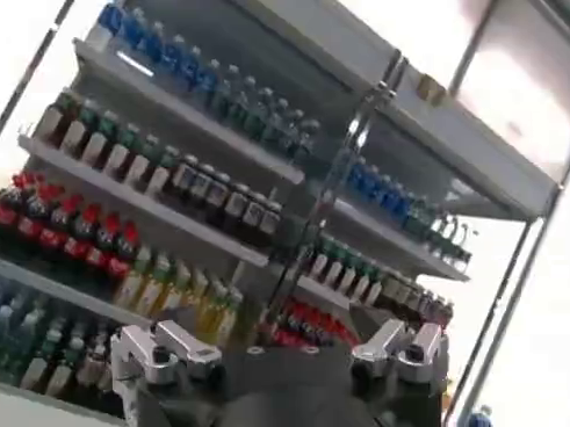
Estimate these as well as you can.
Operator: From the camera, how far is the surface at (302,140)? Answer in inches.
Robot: 59.0
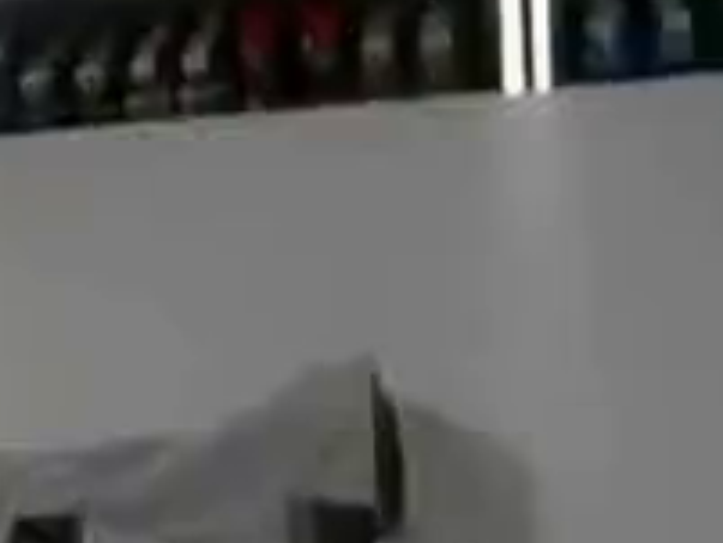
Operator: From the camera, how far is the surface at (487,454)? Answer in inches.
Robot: 15.9
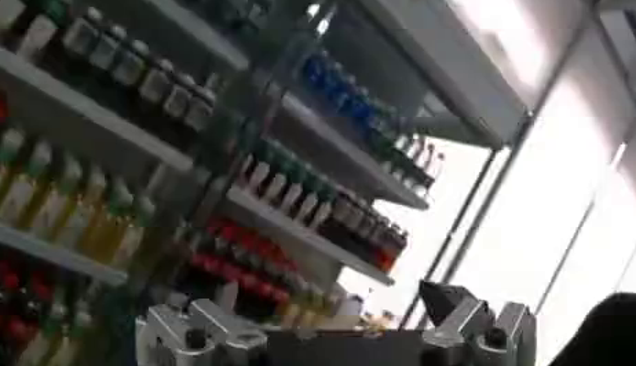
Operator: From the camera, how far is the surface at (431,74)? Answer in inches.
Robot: 64.9
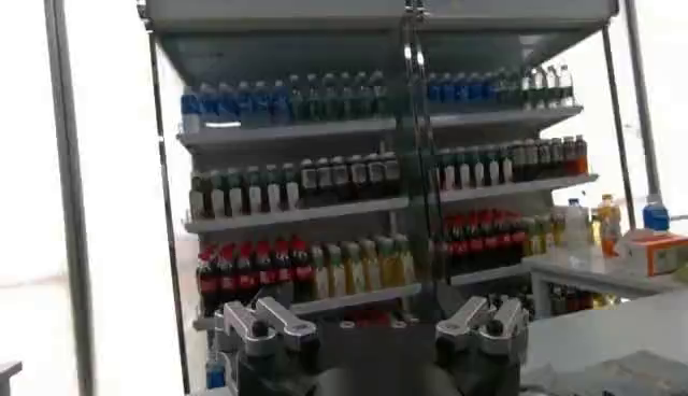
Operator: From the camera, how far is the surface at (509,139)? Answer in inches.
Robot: 77.0
